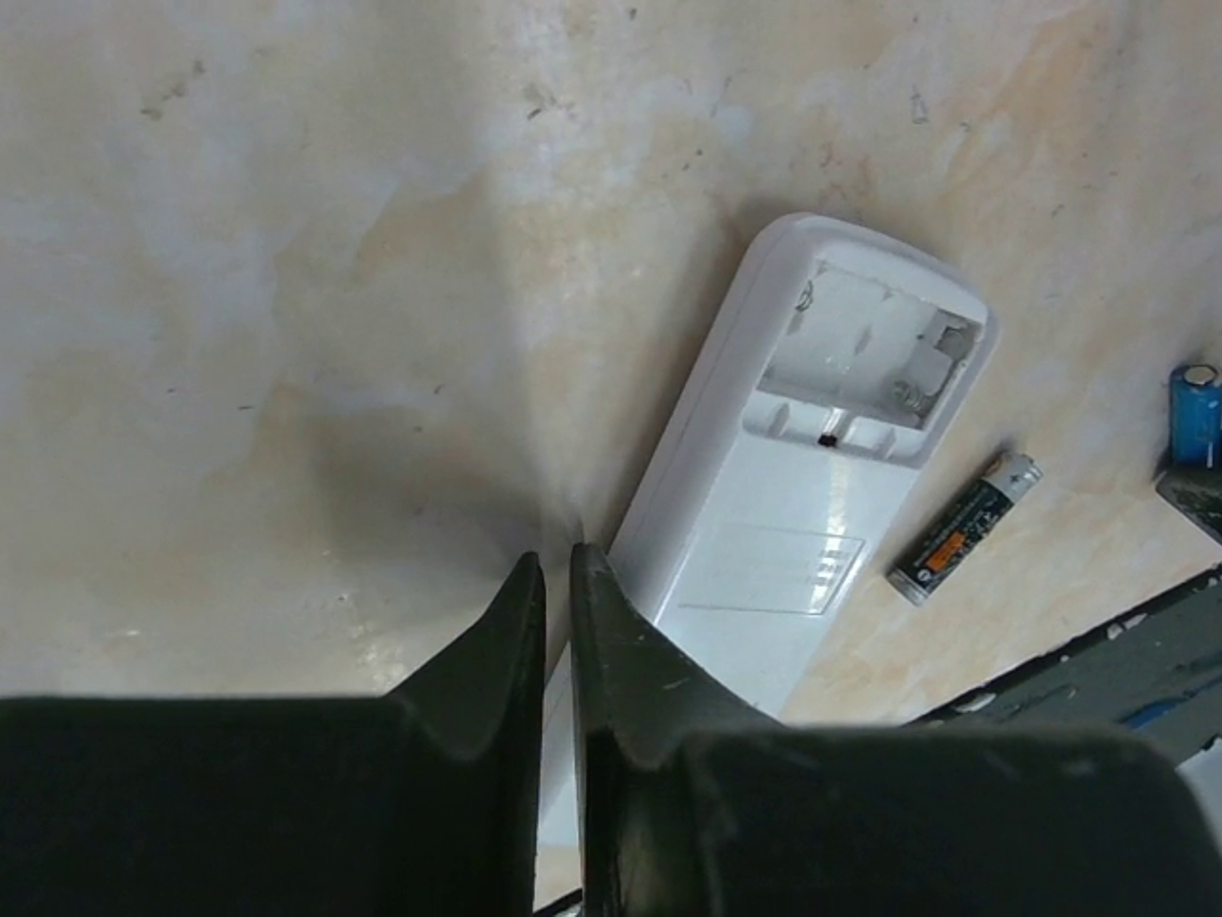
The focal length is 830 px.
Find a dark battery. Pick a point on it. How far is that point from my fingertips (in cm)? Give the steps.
Where the fingertips would meet: pixel (561, 566), depth ~ 14.9 cm
Dark battery: pixel (963, 526), depth ~ 19.1 cm
Ahead = object depth - fingertip depth = 19.1 - 14.9 = 4.2 cm
Right of the fingertips ~ 9.4 cm
Down from the fingertips ~ -0.4 cm
Straight-line distance = sqrt(ahead**2 + right**2 + down**2) = sqrt(4.2**2 + 9.4**2 + (-0.4)**2) = 10.3 cm
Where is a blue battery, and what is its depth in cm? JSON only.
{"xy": [1194, 411], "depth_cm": 21.1}
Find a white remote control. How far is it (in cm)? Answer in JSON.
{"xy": [779, 526], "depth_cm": 15.2}
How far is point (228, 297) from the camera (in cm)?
10.7
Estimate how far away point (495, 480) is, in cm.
13.9
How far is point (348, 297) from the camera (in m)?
0.114
